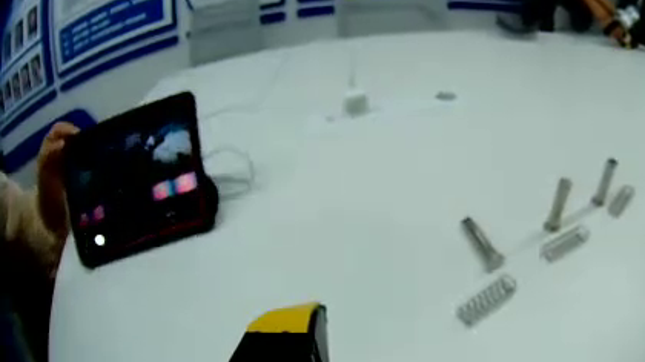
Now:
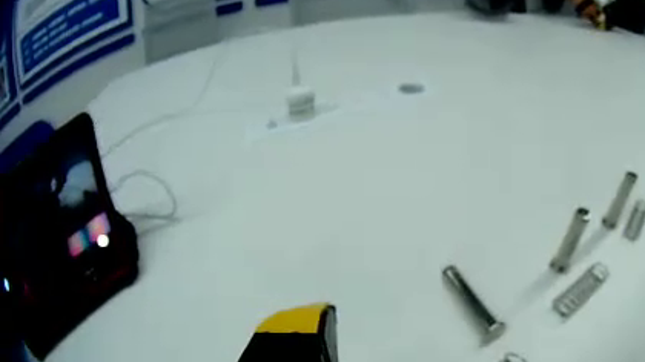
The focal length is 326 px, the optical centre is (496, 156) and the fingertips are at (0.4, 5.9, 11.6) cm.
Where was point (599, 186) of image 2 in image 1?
[594, 175]
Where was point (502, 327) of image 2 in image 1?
[501, 260]
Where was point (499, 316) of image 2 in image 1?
[500, 252]
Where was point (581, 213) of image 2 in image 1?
[563, 182]
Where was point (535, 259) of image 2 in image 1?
[533, 221]
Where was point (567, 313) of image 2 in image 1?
[552, 258]
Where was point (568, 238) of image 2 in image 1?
[556, 201]
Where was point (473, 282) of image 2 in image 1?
[483, 229]
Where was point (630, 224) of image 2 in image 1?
[614, 204]
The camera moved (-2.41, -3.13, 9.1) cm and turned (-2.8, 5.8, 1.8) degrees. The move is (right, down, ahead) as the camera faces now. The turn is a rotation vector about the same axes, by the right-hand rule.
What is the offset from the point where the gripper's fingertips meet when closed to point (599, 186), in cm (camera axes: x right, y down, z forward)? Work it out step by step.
Same point in image 1: (594, 175)
Lens distortion: small
Corrected for the turn = (594, 175) rotated by (2.8, -5.8, -1.8) degrees = (559, 156)
Disparity in x = 559 - 599 = -40 px
Pixels from centre = 559 - 496 = 63 px
Depth = (focal length * move right - pixels from centre * move ahead) / disparity = (326 * (-2.41) - 63 * 9.1) / (-40) = (-785.66 - 573.3) / (-40) = -1358.96 / (-40) = 34.0 cm
Right of the camera: about 11.2 cm
Down from the camera: about 3.2 cm
From the fingertips = (right, down, depth) - fingertips = (11.2, 3.2, 34.0) - (0.4, 5.9, 11.6) = (10.8, -2.7, 22.4) cm
If I closed now, would that point be between the fingertips? no
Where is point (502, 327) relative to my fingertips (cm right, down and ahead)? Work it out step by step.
Same point in image 1: (501, 260)
Lens distortion: too large to triangulate
Depth: about 18.5 cm
Right of the camera: about 0.4 cm
Down from the camera: about 10.7 cm
From the fingertips = (right, down, depth) - fingertips = (0.4, 10.7, 18.5) - (0.4, 5.9, 11.6) = (0.0, 4.8, 6.9) cm
If I closed now, would that point be between the fingertips? no
